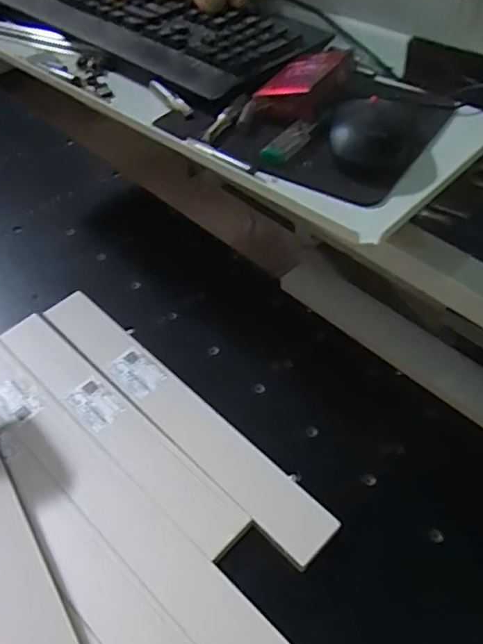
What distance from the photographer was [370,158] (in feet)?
1.33

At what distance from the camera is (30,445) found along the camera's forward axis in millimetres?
518

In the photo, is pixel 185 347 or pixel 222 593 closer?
pixel 222 593

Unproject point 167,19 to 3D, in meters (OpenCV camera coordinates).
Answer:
(-0.076, -0.309, 0.560)

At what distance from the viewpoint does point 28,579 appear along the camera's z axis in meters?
0.44

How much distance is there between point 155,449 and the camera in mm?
510

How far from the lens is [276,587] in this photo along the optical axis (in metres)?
0.45

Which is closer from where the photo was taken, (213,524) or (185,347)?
(213,524)

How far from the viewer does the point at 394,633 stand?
0.43m

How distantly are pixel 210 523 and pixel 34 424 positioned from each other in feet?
0.68

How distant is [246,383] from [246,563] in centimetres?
18.2

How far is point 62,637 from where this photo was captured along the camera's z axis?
41.3 cm

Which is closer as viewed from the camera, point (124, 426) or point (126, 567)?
point (126, 567)

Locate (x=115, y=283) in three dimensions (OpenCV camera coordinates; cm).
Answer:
(-15.9, -4.8, 68.2)

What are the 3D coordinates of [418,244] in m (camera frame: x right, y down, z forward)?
(0.157, -0.069, 0.496)

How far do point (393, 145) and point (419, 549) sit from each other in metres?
0.34

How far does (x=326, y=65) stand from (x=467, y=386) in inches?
13.39

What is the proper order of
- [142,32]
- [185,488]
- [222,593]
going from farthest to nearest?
[142,32] → [185,488] → [222,593]

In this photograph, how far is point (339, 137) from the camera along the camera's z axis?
0.43 m

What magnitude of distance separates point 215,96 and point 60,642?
0.46 m

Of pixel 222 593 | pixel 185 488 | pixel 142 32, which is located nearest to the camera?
pixel 222 593

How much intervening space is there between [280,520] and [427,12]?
467mm

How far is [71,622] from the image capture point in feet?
1.38
